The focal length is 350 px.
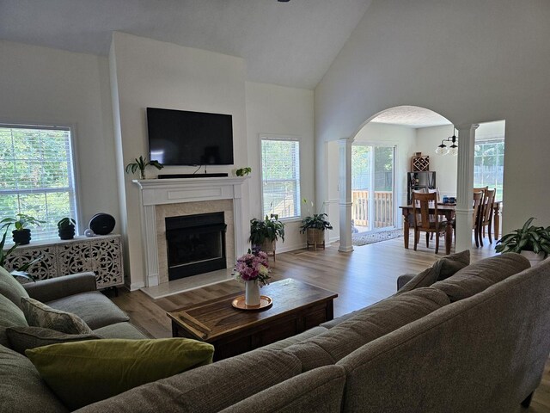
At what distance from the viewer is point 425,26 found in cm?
491

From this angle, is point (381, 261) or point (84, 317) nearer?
point (84, 317)

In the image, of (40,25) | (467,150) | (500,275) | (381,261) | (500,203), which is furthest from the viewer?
(500,203)

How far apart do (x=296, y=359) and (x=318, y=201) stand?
593 centimetres

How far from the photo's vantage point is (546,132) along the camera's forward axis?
13.1 feet

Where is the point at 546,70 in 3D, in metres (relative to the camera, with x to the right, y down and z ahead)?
(3.04, -1.51, 3.93)

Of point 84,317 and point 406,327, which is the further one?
point 84,317

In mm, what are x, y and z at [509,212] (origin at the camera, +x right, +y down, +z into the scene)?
(2887, 79, 4324)

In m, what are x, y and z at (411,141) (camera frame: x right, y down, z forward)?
(3.65, -1.74, 9.39)

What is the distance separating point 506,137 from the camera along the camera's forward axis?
168 inches

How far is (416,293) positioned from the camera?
5.05ft

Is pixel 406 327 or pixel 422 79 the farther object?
pixel 422 79

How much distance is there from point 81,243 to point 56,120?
5.00ft

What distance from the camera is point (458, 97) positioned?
4.68 m

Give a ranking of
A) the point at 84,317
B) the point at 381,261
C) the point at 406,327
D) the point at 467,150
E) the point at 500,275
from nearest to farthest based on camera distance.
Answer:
the point at 406,327
the point at 500,275
the point at 84,317
the point at 467,150
the point at 381,261

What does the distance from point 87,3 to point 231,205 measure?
2976mm

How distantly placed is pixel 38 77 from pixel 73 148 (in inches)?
34.1

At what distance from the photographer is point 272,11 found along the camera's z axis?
4793mm

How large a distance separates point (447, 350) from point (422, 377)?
0.16 metres

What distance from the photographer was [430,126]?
9.10m

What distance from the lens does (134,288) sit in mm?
4512

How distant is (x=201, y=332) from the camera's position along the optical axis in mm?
2182

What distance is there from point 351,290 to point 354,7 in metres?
4.23
